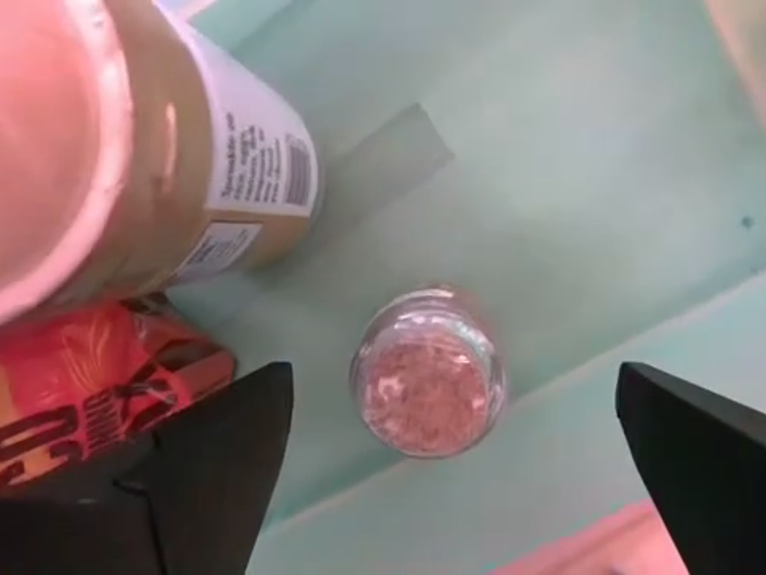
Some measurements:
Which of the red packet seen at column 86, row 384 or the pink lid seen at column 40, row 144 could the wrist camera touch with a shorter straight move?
The pink lid.
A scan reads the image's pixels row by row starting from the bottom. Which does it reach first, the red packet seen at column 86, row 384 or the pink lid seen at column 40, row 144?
The red packet.
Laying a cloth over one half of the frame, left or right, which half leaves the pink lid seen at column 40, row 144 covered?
Left.
